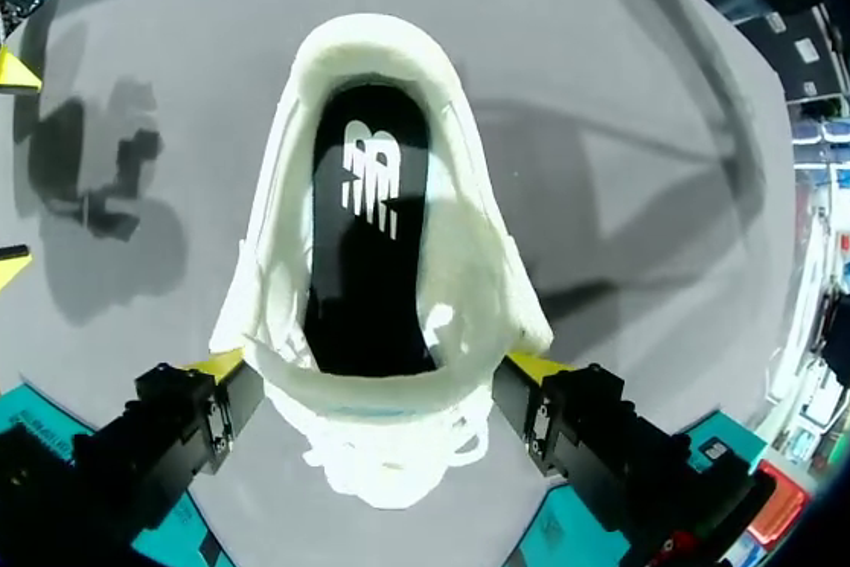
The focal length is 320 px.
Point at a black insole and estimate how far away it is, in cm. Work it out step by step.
Location: (370, 232)
Endpoints: (315, 233), (421, 230)
Size in pixels = √((421 - 315)² + (233 - 230)²) = 106 px
True size ≈ 5.6 cm
Distance = focal length × true size / size in pixels = 320 × 5.6 / 106 = 16.9 cm
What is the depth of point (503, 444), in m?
0.23
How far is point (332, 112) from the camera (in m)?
0.15
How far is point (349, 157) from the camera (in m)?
0.16
